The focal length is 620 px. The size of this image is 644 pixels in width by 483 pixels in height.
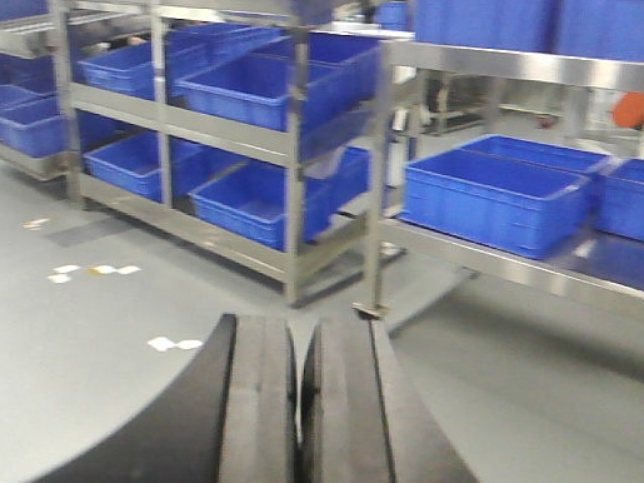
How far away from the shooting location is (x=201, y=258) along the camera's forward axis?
2.37m

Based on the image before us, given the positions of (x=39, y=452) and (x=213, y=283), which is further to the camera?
(x=213, y=283)

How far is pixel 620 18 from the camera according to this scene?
4.119 ft

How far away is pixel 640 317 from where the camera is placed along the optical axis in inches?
53.26

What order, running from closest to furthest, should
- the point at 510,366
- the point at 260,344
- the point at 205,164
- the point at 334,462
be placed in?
the point at 334,462 → the point at 260,344 → the point at 510,366 → the point at 205,164

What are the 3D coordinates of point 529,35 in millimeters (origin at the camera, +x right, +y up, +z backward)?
(455, 453, -1381)

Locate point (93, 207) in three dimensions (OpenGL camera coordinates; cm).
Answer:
(-104.1, 15.6, -276.0)

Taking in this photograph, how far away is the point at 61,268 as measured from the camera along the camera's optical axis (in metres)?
2.25

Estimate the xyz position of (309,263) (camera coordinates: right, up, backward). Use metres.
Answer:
(-0.040, -0.074, -2.055)

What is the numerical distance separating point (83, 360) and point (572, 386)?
4.488 feet

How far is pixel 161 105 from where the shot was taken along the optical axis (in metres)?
2.15

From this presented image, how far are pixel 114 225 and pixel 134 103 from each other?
0.59 metres

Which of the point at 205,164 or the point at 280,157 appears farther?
the point at 205,164

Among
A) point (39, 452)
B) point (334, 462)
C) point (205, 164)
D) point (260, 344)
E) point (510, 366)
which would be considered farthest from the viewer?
point (205, 164)

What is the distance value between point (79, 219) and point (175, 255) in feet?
1.94

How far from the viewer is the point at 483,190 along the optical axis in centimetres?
154.2

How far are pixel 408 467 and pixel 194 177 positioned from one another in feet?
8.05

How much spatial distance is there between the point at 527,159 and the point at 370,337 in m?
1.90

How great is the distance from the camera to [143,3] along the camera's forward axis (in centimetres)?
200.6

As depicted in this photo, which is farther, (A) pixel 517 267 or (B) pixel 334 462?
(A) pixel 517 267

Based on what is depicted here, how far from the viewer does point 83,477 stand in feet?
0.21

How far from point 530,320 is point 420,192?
664mm

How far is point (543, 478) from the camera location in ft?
4.74
